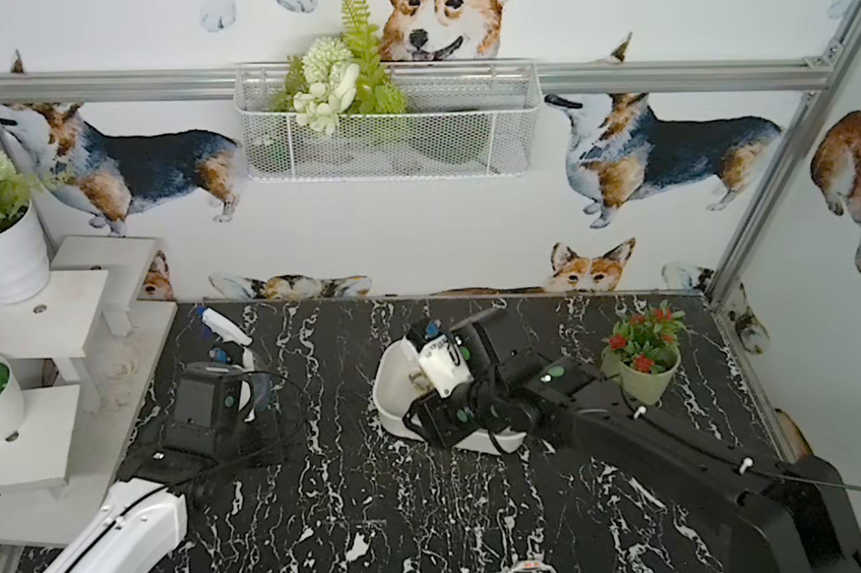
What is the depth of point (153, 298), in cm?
127.1
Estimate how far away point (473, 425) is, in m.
0.769
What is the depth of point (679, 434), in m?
0.563
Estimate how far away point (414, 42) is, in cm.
92.9
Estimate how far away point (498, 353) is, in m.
0.693
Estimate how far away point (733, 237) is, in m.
1.189
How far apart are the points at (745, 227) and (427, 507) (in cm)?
72.7
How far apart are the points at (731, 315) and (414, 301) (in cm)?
59.0
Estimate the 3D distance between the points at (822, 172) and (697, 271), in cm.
28.0
